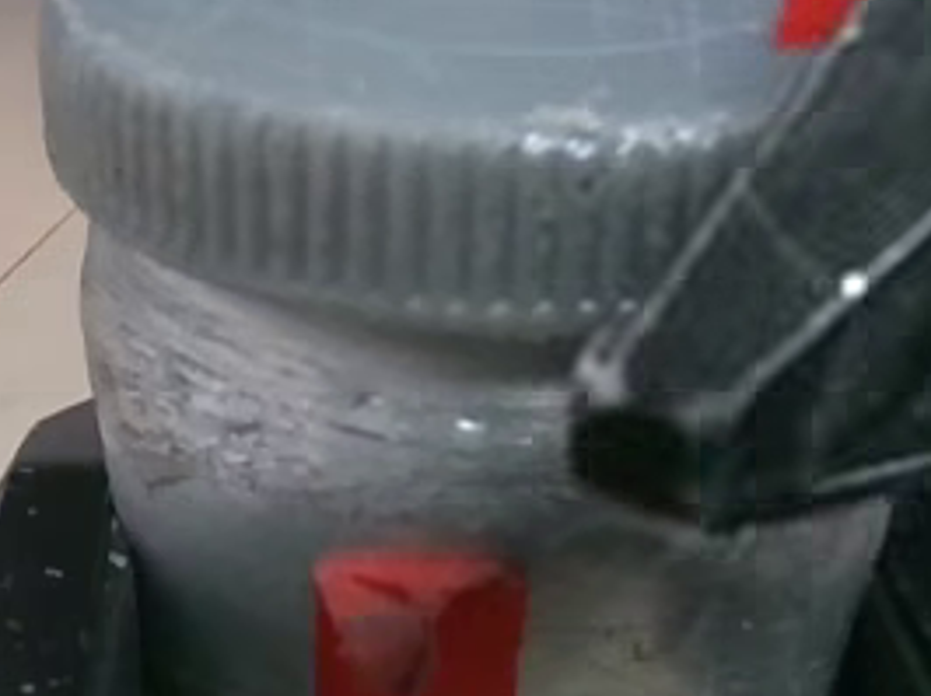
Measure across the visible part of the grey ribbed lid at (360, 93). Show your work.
Actual size ~ 3.1 cm
Edges: (41, 68), (760, 125)
Size in pixels = sqrt((760 - 41)**2 + (125 - 68)**2) = 721 px
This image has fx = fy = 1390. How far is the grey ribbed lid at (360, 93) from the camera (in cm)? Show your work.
Depth = focal length * actual size / size in pixels = 1390 * 3.1 / 721 = 6.0 cm
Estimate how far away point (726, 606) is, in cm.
6.2
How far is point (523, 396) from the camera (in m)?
0.06
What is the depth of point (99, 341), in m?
0.07
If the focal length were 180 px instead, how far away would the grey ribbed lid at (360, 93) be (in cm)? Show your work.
Depth = focal length * actual size / size in pixels = 180 * 3.1 / 721 = 0.8 cm
